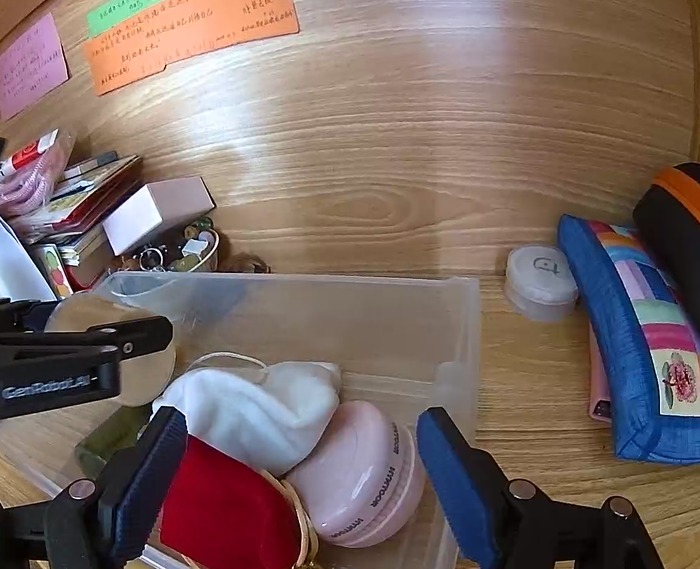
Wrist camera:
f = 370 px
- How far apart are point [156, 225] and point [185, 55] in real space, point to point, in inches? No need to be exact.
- Around 6 inches.
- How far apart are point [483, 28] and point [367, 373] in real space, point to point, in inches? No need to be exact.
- Around 10 inches.
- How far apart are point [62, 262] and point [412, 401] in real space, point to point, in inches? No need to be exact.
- Around 12 inches.
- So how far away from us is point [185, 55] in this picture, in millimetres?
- Roughly 246 millimetres from the viewpoint.
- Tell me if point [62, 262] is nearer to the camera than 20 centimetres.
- nope
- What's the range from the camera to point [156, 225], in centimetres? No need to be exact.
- The camera is 26 centimetres from point [156, 225].
